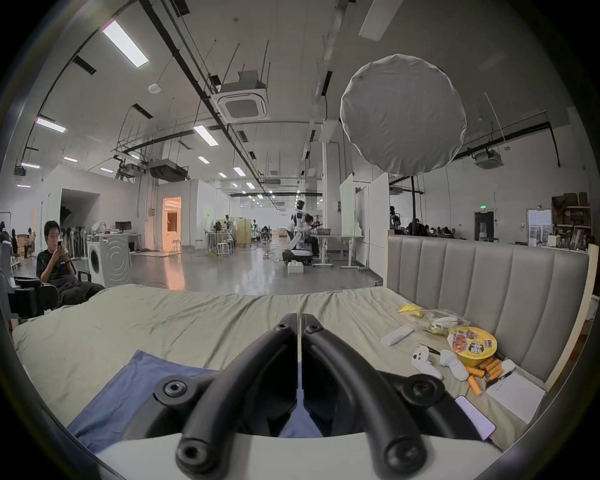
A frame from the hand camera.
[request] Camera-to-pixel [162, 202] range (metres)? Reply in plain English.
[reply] Approximately 5.79 m.
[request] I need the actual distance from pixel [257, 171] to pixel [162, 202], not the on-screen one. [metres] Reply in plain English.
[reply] roughly 4.32 m
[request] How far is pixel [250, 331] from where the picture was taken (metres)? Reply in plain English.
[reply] It's about 0.61 m away.
